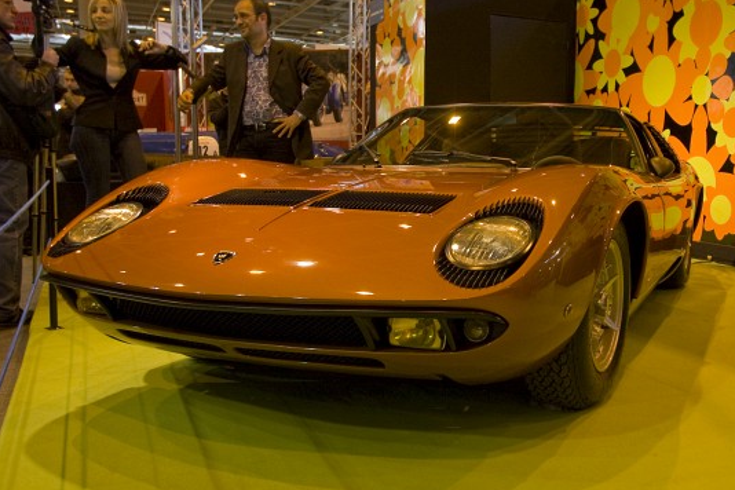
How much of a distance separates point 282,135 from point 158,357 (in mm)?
1450

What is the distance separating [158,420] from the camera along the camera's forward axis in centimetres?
218

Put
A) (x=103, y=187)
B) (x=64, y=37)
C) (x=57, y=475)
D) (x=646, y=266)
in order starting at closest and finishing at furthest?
(x=57, y=475) → (x=646, y=266) → (x=103, y=187) → (x=64, y=37)

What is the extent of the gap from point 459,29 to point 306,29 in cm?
1766

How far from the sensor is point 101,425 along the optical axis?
215 centimetres

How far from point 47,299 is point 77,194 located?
81.4 inches

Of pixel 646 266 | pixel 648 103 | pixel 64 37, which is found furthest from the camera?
pixel 64 37

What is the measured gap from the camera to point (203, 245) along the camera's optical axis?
1.91 metres

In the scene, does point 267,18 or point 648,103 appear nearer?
point 267,18

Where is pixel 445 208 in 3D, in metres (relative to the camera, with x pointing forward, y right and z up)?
(1.96, 0.21, 0.10)

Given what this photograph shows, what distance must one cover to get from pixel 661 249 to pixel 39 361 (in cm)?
248

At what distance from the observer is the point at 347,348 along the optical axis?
1742 mm

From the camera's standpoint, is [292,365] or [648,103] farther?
[648,103]

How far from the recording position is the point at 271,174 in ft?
8.57

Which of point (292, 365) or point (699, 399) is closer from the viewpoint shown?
point (292, 365)

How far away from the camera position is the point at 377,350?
5.66 ft

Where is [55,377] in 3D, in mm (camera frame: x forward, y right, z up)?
(2590, -1100, -469)

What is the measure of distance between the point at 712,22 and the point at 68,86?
15.1 feet

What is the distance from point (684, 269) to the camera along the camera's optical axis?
4.15 meters

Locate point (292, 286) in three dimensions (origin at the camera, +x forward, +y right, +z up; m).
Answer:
(1.70, -0.18, -0.10)

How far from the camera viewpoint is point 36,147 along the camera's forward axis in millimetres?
3423

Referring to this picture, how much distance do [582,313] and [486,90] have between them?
5418 mm

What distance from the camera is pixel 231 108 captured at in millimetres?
3934
